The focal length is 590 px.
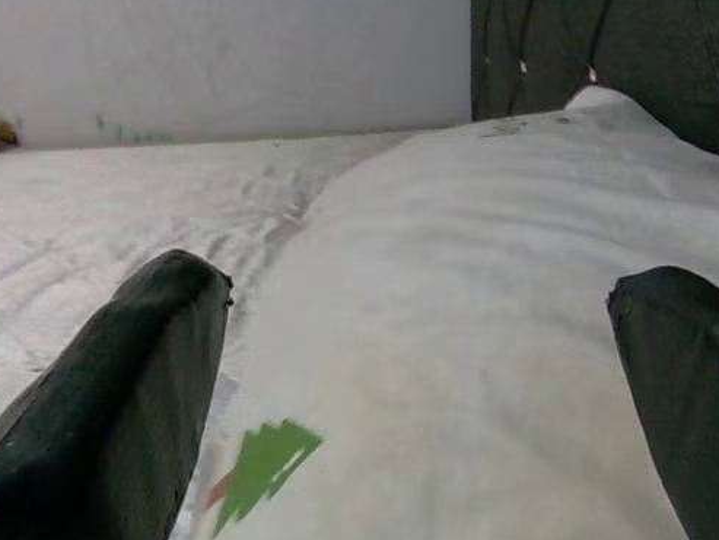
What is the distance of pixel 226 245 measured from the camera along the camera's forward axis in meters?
0.750

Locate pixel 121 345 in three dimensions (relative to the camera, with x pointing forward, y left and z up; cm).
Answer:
(6.9, 2.7, -0.9)

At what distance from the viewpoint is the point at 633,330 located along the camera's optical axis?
96mm

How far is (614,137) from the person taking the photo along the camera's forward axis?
351mm

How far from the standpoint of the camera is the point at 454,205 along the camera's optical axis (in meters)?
0.286

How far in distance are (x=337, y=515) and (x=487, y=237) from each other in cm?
14.2

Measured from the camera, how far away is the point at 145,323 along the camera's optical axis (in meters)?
0.073

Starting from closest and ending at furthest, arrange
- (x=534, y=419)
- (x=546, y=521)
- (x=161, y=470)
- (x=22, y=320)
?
1. (x=161, y=470)
2. (x=546, y=521)
3. (x=534, y=419)
4. (x=22, y=320)

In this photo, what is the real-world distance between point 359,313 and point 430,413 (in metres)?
0.064

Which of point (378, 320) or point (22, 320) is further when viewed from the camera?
point (22, 320)

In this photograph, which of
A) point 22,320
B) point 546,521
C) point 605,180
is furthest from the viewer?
point 22,320

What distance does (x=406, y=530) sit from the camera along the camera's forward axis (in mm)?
155

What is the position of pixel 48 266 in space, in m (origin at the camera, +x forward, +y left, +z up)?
(0.716, 0.367, 0.004)

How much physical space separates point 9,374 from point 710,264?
20.24 inches

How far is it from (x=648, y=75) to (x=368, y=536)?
47.4cm

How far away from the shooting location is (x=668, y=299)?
0.281ft

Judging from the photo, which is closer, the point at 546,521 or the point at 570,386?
the point at 546,521

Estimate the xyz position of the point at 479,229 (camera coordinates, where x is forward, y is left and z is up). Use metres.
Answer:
(0.269, -0.055, 0.018)

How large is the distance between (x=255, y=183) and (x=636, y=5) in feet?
2.235

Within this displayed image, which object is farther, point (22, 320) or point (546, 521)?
point (22, 320)

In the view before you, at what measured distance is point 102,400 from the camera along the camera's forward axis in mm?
62

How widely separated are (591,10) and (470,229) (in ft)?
1.502

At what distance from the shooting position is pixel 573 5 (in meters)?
0.656
